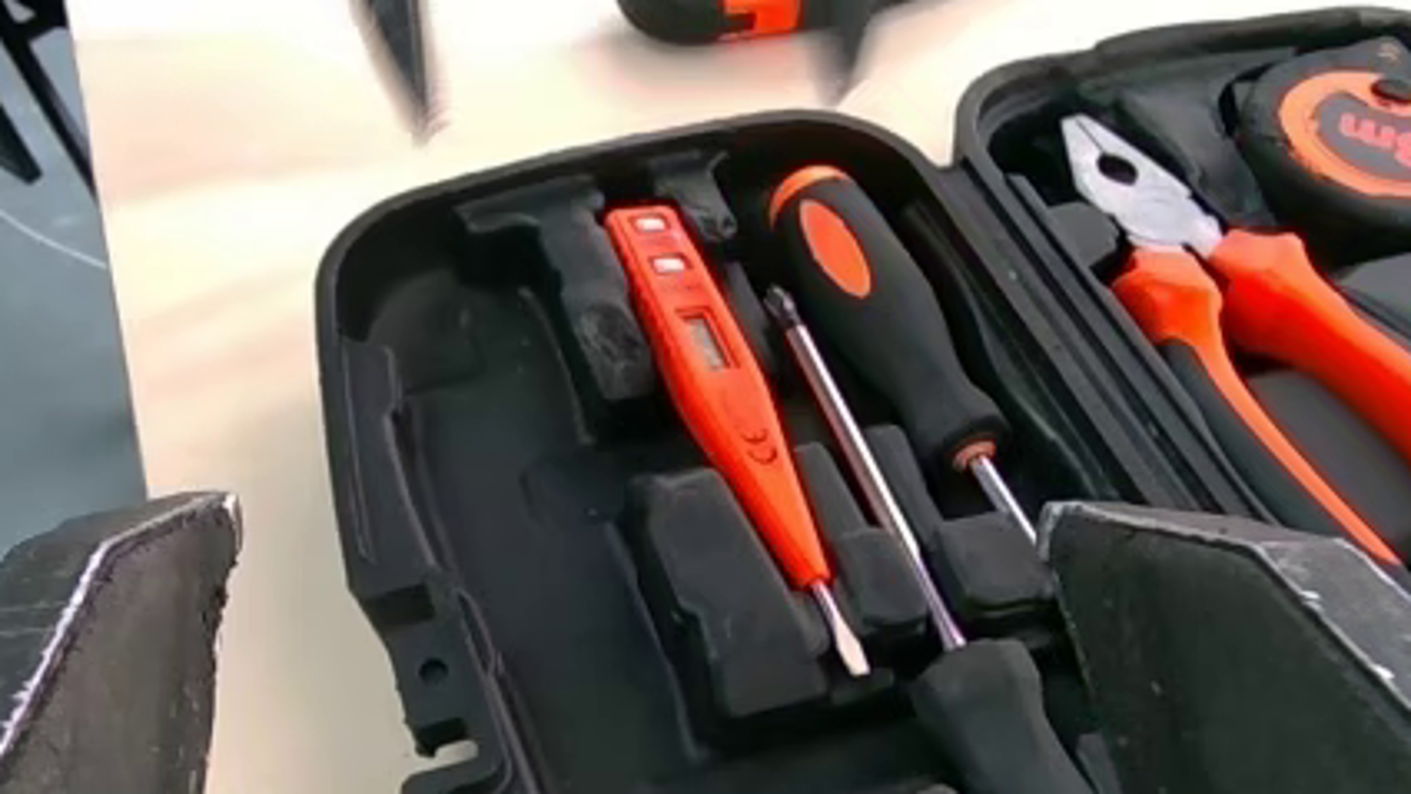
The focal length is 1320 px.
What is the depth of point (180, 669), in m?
0.087
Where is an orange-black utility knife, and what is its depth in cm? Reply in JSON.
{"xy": [758, 1], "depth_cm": 36.0}
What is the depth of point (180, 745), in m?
0.086
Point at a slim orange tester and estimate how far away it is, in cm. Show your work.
Location: (705, 357)
Edges: (708, 458), (780, 422)
Span in pixels = √((780 - 708)² + (458 - 422)²) = 80 px
Actual span ≈ 1.5 cm
Depth = focal length · actual span / span in pixels = 1320 · 1.5 / 80 = 24.8 cm
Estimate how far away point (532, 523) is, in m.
0.260
